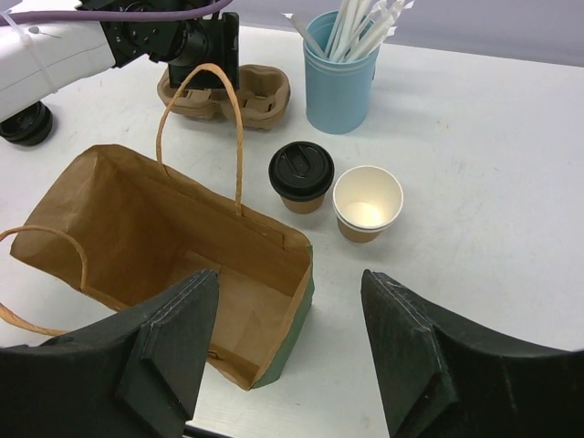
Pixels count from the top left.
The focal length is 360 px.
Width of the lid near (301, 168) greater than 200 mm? No
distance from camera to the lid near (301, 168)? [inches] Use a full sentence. From where the picture was taken, the lid near (301, 168) is about 18.8 in away.
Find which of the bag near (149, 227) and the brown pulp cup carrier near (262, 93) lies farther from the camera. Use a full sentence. As for the bag near (149, 227) and the brown pulp cup carrier near (262, 93), the farther away is the brown pulp cup carrier.
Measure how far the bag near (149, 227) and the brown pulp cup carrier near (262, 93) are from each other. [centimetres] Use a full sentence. Measured point to point, the bag near (149, 227) and the brown pulp cup carrier near (262, 93) are 32.0 cm apart.
